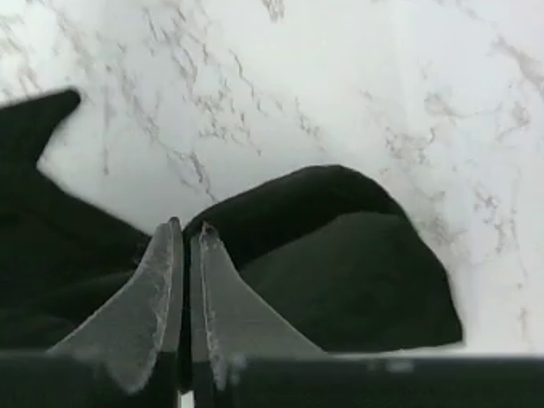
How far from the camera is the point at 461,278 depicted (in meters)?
0.494

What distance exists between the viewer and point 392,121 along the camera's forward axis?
0.522m

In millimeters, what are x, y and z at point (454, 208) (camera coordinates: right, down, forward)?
(140, 2, 506)

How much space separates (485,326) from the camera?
1.596 feet

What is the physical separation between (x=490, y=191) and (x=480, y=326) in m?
0.103

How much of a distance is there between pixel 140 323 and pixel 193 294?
0.015 meters

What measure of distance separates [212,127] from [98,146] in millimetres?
97

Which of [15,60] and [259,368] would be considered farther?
[15,60]

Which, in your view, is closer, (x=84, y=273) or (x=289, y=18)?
(x=84, y=273)

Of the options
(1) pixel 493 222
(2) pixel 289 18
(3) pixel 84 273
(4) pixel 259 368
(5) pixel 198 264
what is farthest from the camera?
(2) pixel 289 18

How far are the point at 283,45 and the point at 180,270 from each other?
1.476 ft

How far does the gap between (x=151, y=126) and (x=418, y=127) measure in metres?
0.218

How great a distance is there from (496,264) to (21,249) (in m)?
0.366

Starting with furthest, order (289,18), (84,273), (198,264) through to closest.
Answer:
1. (289,18)
2. (84,273)
3. (198,264)

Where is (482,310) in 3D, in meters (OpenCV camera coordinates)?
(0.153, 0.077, 0.489)

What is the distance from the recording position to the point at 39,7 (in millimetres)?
544

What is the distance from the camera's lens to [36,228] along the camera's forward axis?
0.489 m

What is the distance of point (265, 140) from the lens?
517mm

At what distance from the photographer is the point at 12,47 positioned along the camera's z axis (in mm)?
534

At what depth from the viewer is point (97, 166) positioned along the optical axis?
1.674ft

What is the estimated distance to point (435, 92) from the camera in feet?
1.732

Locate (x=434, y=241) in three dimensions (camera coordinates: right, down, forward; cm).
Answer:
(12.2, 2.8, 50.0)

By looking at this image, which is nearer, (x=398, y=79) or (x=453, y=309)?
(x=453, y=309)
